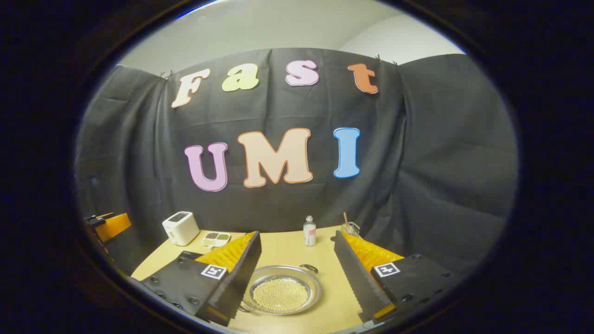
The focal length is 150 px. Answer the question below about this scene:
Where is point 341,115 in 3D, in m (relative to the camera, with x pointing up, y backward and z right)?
(0.337, -0.730, 0.236)

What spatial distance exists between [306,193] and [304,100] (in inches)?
22.40

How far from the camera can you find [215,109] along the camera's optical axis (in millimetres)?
674

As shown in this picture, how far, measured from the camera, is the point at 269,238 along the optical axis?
75.2cm

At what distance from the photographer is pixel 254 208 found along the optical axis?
30.89 inches

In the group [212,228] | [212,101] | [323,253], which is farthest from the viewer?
[212,228]

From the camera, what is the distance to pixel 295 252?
61.8cm

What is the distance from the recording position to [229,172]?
73.7cm

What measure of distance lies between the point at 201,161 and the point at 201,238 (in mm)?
521

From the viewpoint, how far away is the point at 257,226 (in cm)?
80.6

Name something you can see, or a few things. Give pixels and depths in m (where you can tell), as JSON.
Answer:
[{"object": "shallow metal pot", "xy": [283, 290]}, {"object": "wooden table", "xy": [287, 248], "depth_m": 0.647}, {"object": "stick", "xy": [345, 218], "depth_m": 0.744}, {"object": "small bottle", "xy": [309, 231], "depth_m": 0.640}]

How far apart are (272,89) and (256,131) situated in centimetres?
27.6

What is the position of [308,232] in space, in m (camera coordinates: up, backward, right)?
(-0.326, -0.641, 0.050)

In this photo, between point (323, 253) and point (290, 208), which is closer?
point (323, 253)

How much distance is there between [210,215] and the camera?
75.4 centimetres

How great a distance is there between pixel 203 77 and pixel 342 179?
1143 millimetres

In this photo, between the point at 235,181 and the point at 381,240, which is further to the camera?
the point at 381,240

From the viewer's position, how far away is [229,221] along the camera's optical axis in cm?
77.9
